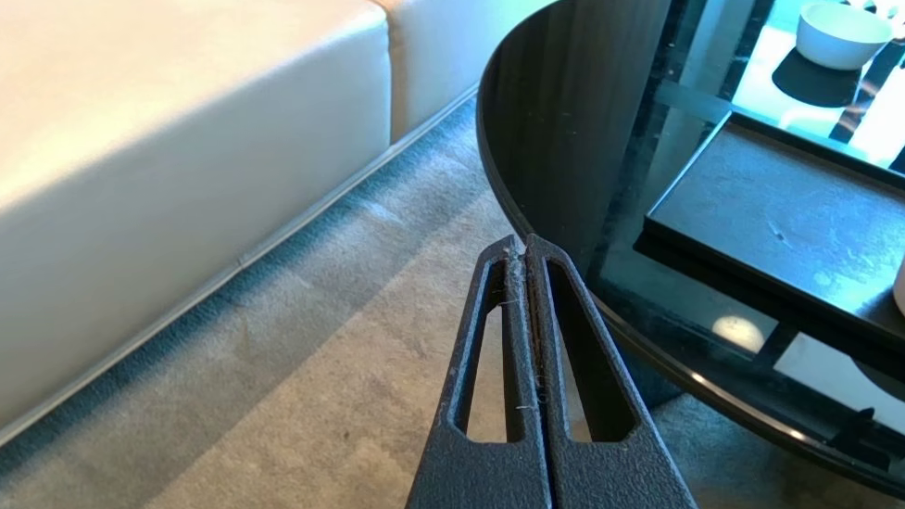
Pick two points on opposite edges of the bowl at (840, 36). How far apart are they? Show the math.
True size ≈ 10.7 cm
Edges: (798, 26), (881, 47)
Apparent size = √((881 − 798)² + (47 − 26)²) = 86 px
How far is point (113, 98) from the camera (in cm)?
69.0
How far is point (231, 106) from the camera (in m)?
0.76
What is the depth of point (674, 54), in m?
0.82
